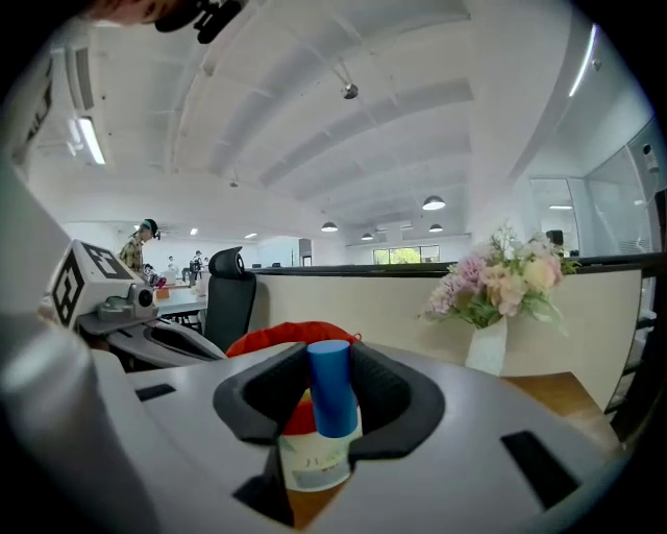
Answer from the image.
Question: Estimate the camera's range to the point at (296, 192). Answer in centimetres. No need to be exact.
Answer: 467

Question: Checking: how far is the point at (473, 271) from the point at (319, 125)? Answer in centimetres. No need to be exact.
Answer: 349

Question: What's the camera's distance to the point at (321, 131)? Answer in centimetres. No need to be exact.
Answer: 257

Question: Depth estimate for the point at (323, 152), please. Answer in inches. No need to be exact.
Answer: 124

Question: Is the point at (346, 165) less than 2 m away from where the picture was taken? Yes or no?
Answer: no

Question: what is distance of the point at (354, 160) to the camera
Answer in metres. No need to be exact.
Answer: 3.35

